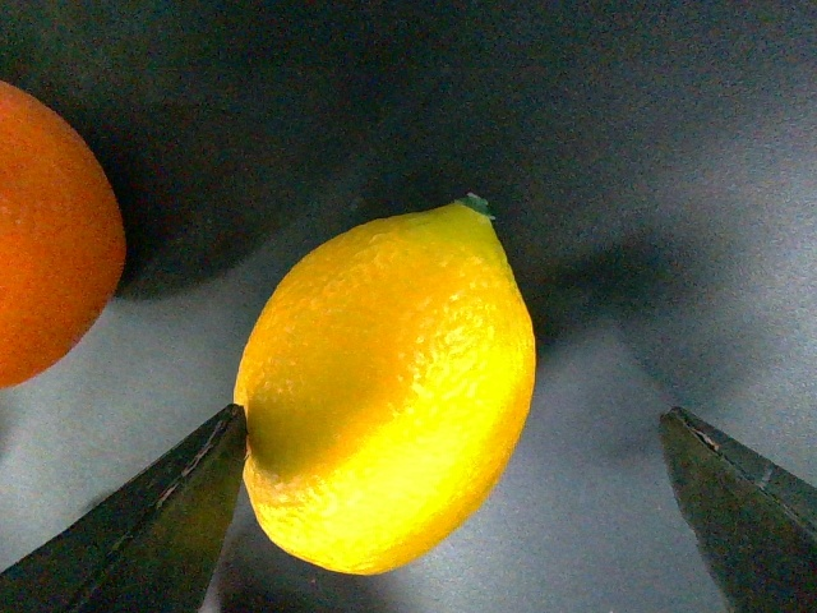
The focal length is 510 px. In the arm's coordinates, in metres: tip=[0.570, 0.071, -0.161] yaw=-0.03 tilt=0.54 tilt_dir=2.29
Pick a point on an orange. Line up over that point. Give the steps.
Orange: pixel (51, 229)
Spot straight below the gripper: (448, 426)
Error right in the picture ≈ -0.106 m
Error up in the picture ≈ 0.038 m
Picture right, in the arm's axes = (cos(yaw), sin(yaw)) = (cos(-0.03), sin(-0.03)) = (1.000, -0.030)
Picture up, in the arm's axes = (-sin(yaw), cos(yaw)) = (0.030, 1.000)
Move = error right × picture right + error up × picture up = -0.106 × (1.000, -0.030) + 0.038 × (0.030, 1.000) = (-0.105, 0.041) m
Target = tip + move = (0.570, 0.071) + (-0.105, 0.041) = (0.465, 0.112) m
Length of the move = √((-0.105)² + 0.041²) = 0.113 m
Lined up before moving (within 0.02 m)? 0.113 ≥ 0.02, so no
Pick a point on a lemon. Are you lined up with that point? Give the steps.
Lemon: pixel (389, 382)
Spot straight below the gripper: (448, 426)
Error right in the picture ≈ -0.005 m
Error up in the picture ≈ 0.012 m
Picture right, in the arm's axes = (cos(yaw), sin(yaw)) = (cos(-0.03), sin(-0.03)) = (1.000, -0.030)
Picture up, in the arm's axes = (-sin(yaw), cos(yaw)) = (0.030, 1.000)
Move = error right × picture right + error up × picture up = -0.005 × (1.000, -0.030) + 0.012 × (0.030, 1.000) = (-0.005, 0.012) m
Target = tip + move = (0.570, 0.071) + (-0.005, 0.012) = (0.565, 0.083) m
Length of the move = √((-0.005)² + 0.012²) = 0.013 m
Lined up (within 0.02 m)? 0.013 < 0.02, so yes
